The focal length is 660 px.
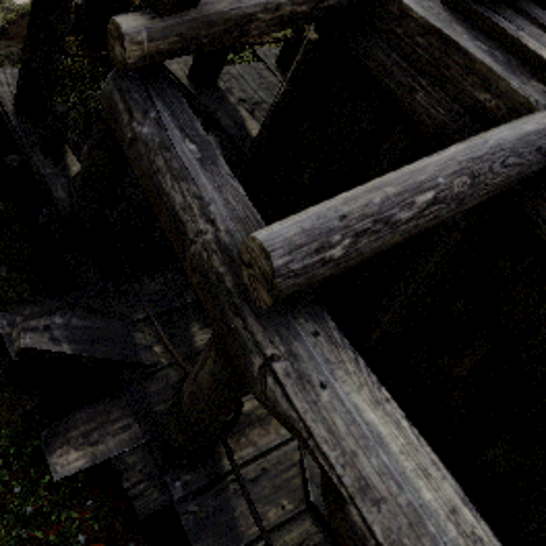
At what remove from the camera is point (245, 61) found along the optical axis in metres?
10.3

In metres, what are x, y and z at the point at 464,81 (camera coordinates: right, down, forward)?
(1.47, -1.50, 4.97)

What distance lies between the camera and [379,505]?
3.39 m

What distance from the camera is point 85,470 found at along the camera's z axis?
542 cm

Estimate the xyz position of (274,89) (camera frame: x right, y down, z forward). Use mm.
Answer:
(9, -2728, 9414)

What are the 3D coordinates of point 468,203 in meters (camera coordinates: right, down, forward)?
(1.24, -0.47, 4.25)

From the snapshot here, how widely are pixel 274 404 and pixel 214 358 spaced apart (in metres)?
0.79

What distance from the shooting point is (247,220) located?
4307 millimetres

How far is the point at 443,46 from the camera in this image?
16.5 feet

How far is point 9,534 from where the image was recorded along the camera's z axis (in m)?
5.00

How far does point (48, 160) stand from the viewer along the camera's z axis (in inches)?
283

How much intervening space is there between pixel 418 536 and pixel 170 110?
3107 millimetres

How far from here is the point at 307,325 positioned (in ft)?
12.8

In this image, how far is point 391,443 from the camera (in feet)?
11.5
